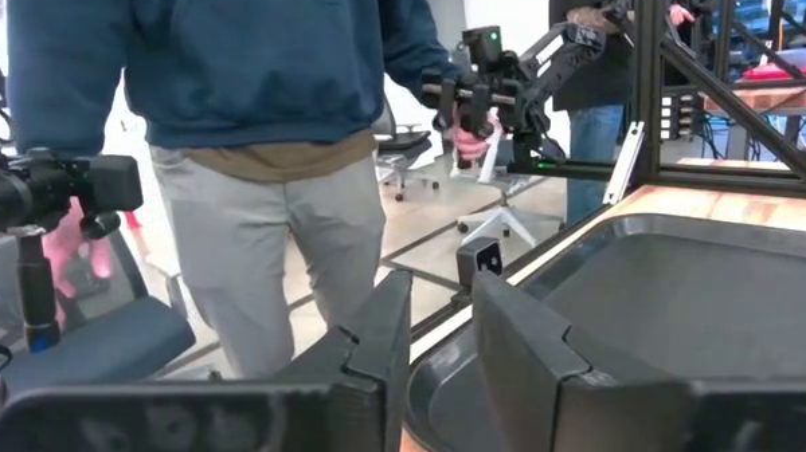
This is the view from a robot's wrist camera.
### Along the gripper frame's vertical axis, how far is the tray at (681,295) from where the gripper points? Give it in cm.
15.6 cm down.

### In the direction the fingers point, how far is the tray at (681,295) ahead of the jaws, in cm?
Roughly 26.6 cm.

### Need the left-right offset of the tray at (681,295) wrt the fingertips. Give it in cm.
24.9 cm to the right.

